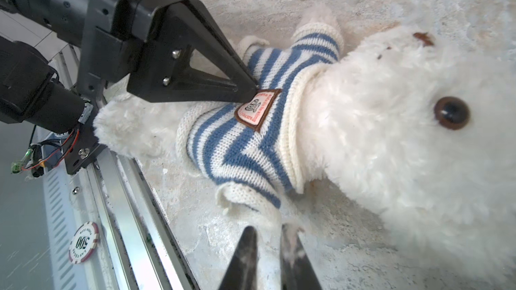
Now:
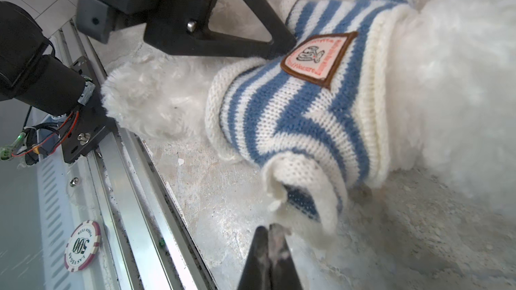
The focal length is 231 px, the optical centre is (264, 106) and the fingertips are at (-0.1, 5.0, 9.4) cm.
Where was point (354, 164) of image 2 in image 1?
[278, 181]
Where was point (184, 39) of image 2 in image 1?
[160, 90]
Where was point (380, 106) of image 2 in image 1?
[292, 144]
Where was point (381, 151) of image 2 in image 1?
[295, 172]
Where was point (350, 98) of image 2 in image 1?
[273, 138]
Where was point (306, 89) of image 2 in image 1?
[245, 132]
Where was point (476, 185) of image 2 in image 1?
[350, 193]
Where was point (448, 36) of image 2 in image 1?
[331, 101]
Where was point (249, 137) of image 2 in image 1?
[206, 165]
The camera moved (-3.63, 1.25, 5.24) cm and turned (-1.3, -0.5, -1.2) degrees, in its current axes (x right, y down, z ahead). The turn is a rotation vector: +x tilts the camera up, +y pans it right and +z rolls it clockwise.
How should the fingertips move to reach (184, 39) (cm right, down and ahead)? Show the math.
In image 1: (160, 90)
Lens distortion: small, but non-square pixels can throw off triangulation
Estimated depth ~ 13.6 cm
Right of the camera ~ -4.7 cm
Down from the camera ~ -3.7 cm
Offset = (right, down, depth) - fingertips = (-4.7, -3.7, 13.6) - (-0.1, 5.0, 9.4) = (-4.6, -8.7, 4.2) cm
Would closing now pinch that exact spot? no
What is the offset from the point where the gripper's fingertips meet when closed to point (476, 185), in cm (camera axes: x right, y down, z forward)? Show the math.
In image 1: (350, 193)
Lens distortion: small
Without the rotation = (350, 193) rotated by (1.3, 0.5, 1.2) degrees = (350, 189)
Shift in x = 350 - 476 = -126 px
Pixels from centre = 350 - 264 = 86 px
Depth = (focal length * move right - pixels from centre * move ahead) / shift = (231 * (-3.63) - 86 * 5.24) / (-126) = (-838.53 - 450.64) / (-126) = -1289.17 / (-126) = 10.2 cm
Right of the camera ~ 9.4 cm
Down from the camera ~ 3.2 cm
Offset = (right, down, depth) - fingertips = (9.4, 3.2, 10.2) - (-0.1, 5.0, 9.4) = (9.5, -1.8, 0.8) cm
Would closing now pinch that exact spot? no
